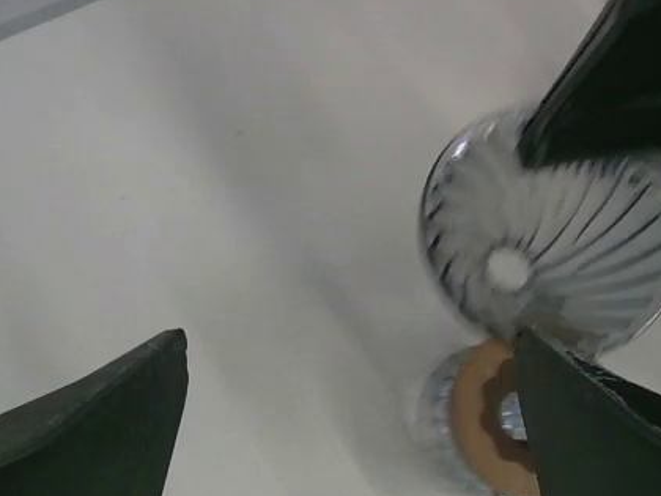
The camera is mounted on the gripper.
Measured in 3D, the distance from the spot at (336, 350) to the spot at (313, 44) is 0.27 meters.
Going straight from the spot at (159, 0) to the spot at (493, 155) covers 0.40 meters.
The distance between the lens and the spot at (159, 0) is 0.55 meters.
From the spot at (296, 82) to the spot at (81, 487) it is 0.48 meters.
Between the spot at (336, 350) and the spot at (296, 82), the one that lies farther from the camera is the spot at (296, 82).
